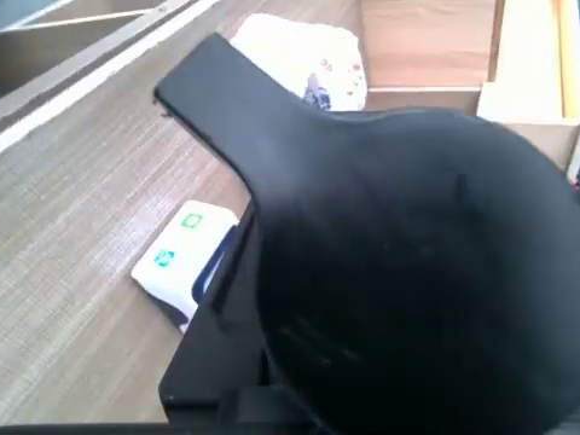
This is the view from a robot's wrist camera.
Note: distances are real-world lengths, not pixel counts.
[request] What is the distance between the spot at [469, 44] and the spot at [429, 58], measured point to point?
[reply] 7.8 centimeters.
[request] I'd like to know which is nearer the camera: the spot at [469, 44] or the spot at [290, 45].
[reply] The spot at [290, 45].
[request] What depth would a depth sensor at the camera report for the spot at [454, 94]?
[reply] 78.5 centimeters.
